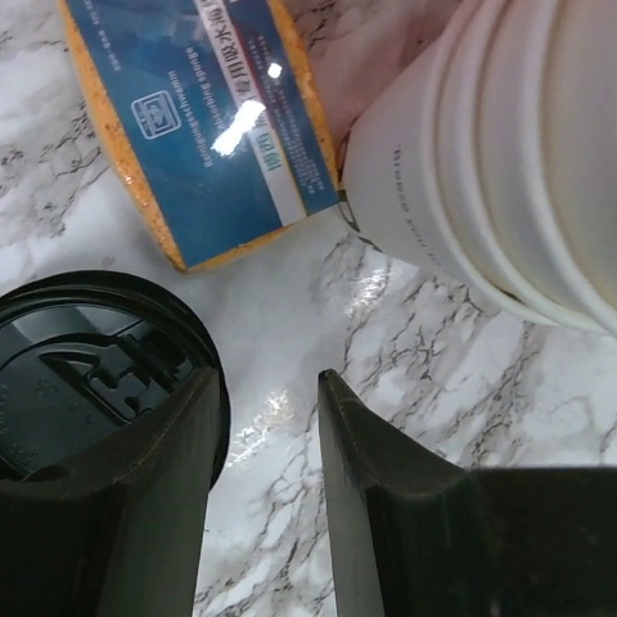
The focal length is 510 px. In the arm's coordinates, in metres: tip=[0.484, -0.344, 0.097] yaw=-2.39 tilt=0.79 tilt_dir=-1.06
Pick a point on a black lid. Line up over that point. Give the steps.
Black lid: at (77, 352)
Where the gripper would land: (235, 340)
Error right in the image: about -0.057 m
Error up in the image: about 0.004 m
Image right, in the arm's axes = (cos(yaw), sin(yaw)) = (cos(-2.39), sin(-2.39)) = (-0.731, -0.683)
Image up, in the arm's axes = (-sin(yaw), cos(yaw)) = (0.683, -0.731)
Move = error right * image right + error up * image up = -0.057 * (-0.731, -0.683) + 0.004 * (0.683, -0.731) = (0.044, 0.036) m
Target = tip + move = (0.484, -0.344) + (0.044, 0.036) = (0.528, -0.308) m
Length of the move = sqrt(0.044^2 + 0.036^2) = 0.057 m
Lined up to begin with (within 0.02 m)? 0.057 >= 0.02, so no
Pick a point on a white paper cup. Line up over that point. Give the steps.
White paper cup: at (455, 90)
Where the gripper would land: (235, 340)
Error right in the image: about 0.027 m
Error up in the image: about 0.067 m
Image right, in the arm's axes = (cos(yaw), sin(yaw)) = (cos(-2.39), sin(-2.39)) = (-0.731, -0.683)
Image up, in the arm's axes = (-sin(yaw), cos(yaw)) = (0.683, -0.731)
Move = error right * image right + error up * image up = 0.027 * (-0.731, -0.683) + 0.067 * (0.683, -0.731) = (0.026, -0.067) m
Target = tip + move = (0.484, -0.344) + (0.026, -0.067) = (0.510, -0.411) m
Length of the move = sqrt(0.026^2 + (-0.067)^2) = 0.072 m
Lined up to begin with (within 0.02 m)? 0.072 >= 0.02, so no
